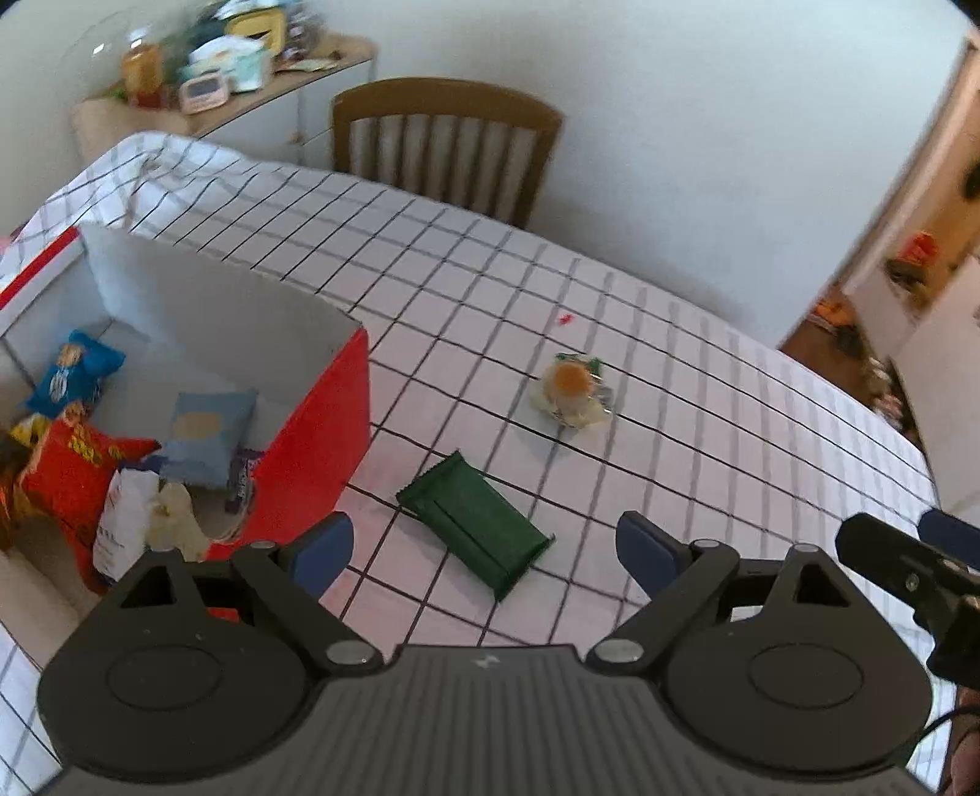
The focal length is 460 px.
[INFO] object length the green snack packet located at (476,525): 8.5 centimetres.
